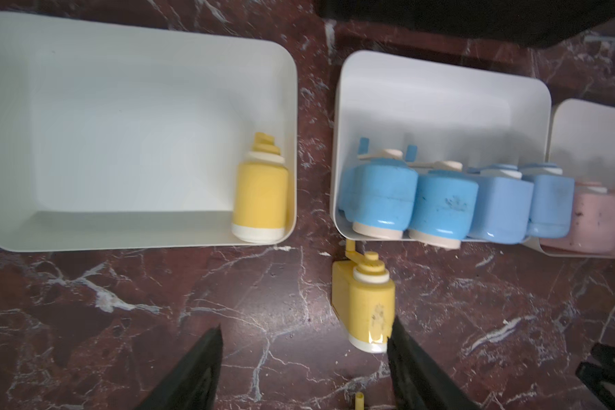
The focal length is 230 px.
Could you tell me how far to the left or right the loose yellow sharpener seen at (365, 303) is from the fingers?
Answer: From here, 5.7 centimeters right.
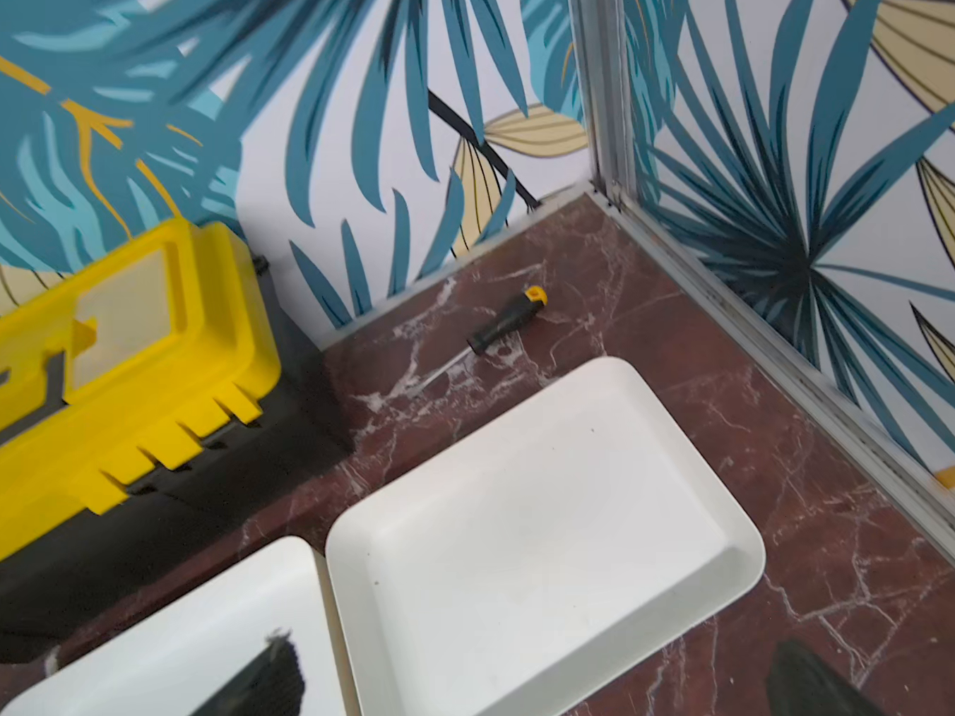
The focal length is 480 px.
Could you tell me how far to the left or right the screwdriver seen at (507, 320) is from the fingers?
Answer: From here, 2.7 centimeters left.
